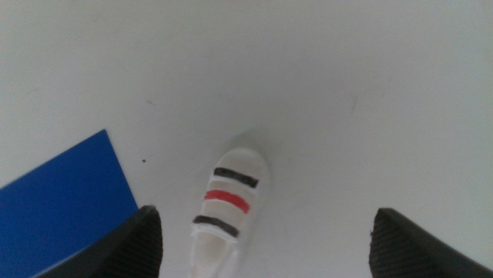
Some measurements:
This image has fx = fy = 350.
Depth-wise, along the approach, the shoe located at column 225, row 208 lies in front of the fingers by 14.3 cm.
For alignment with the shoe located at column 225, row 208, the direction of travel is left.
